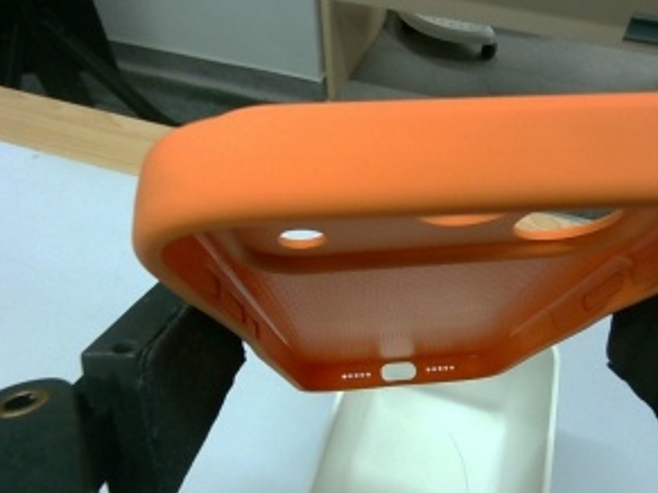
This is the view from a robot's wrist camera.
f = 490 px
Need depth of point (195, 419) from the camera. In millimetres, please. The estimated depth of point (195, 419) from the camera is 83mm.
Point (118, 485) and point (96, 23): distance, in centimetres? Going straight from point (118, 485) to point (96, 23) covers 164.1cm.
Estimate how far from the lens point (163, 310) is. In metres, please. The distance between the lens and point (163, 310) is 0.078m.
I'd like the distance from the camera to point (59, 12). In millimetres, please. The z-distance from the camera to point (59, 12) is 1385mm.
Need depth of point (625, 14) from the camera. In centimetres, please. Seen from the camera, point (625, 14) lies at a depth of 108.4cm.
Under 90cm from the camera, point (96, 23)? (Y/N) N
